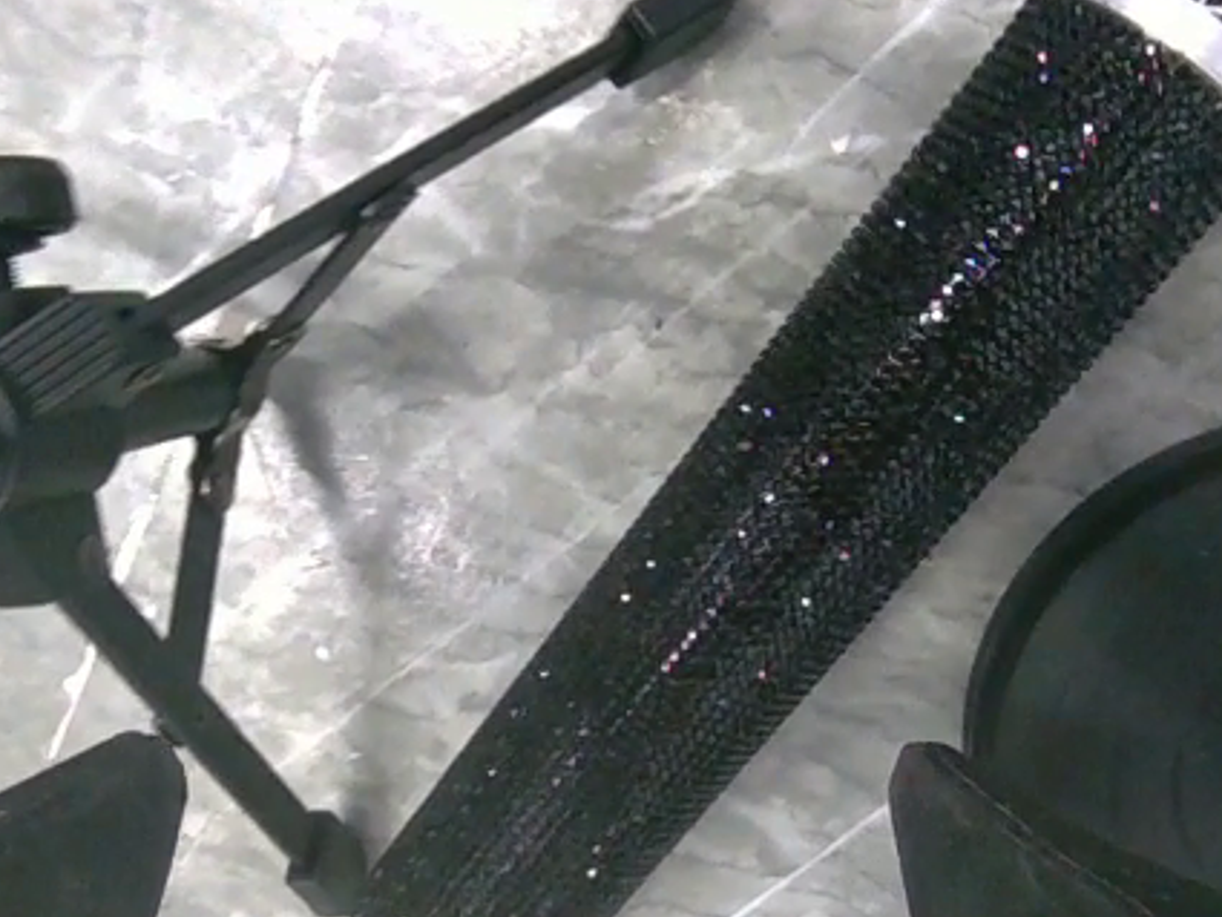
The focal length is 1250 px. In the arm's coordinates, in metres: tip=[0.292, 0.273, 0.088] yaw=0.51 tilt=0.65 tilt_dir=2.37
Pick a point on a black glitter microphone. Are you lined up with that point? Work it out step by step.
Black glitter microphone: at (1217, 21)
Spot straight below the gripper: (600, 650)
Gap right in the image ≈ 0.077 m
Gap up in the image ≈ 0.084 m
Image right, in the arm's axes = (cos(yaw), sin(yaw)) = (cos(0.51), sin(0.51)) = (0.873, 0.488)
Image up, in the arm's axes = (-sin(yaw), cos(yaw)) = (-0.488, 0.873)
Move = gap right × image right + gap up × image up = 0.077 × (0.873, 0.488) + 0.084 × (-0.488, 0.873) = (0.026, 0.111) m
Goal = tip + move = (0.292, 0.273) + (0.026, 0.111) = (0.318, 0.384) m
Distance to move = √(0.026² + 0.111²) = 0.114 m
Lined up (within 0.02 m)? 0.114 ≥ 0.02, so no
